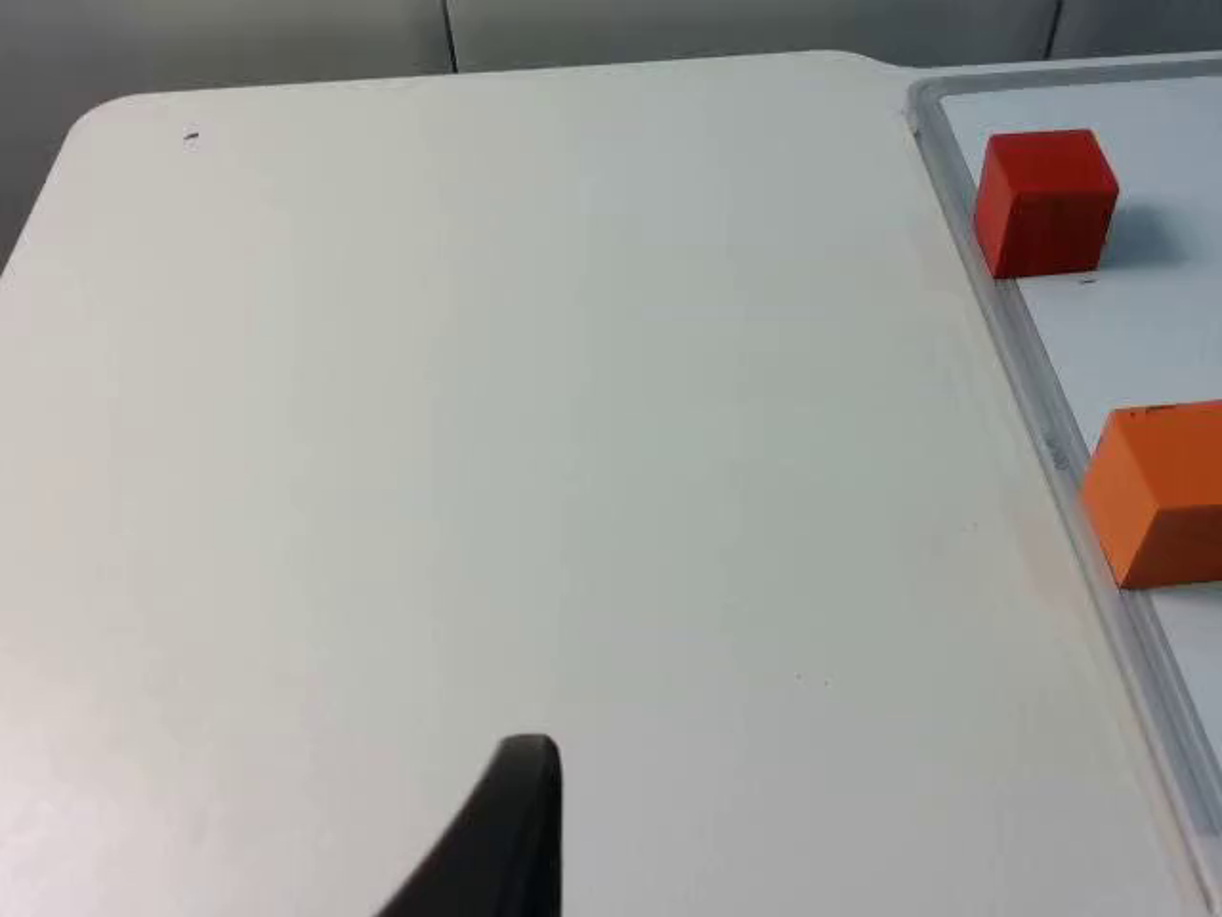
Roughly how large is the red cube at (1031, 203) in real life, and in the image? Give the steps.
Real size ≈ 6.5 cm
Edge pixels: (976, 207), (1115, 198)
Apparent size = √((1115 − 976)² + (207 − 198)²) = 139 px
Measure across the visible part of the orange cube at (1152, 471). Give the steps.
Real size ≈ 6.7 cm
Edge pixels: (1152, 407), (1152, 585)
Apparent size = 585 − 407 = 178 px
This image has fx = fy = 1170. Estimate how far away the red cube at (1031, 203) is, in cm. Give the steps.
Distance = focal length × real size / apparent size = 1170 × 6.5 / 139 = 54.7 cm
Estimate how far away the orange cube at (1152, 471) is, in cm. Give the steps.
Distance = focal length × real size / apparent size = 1170 × 6.7 / 178 = 44.0 cm
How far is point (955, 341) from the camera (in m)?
0.554
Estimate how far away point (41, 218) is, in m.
0.656
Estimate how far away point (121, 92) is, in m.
0.798
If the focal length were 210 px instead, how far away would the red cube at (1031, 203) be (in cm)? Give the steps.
Distance = focal length × real size / apparent size = 210 × 6.5 / 139 = 9.8 cm
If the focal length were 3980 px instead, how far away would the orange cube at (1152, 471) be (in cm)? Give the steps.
Distance = focal length × real size / apparent size = 3980 × 6.7 / 178 = 149.8 cm
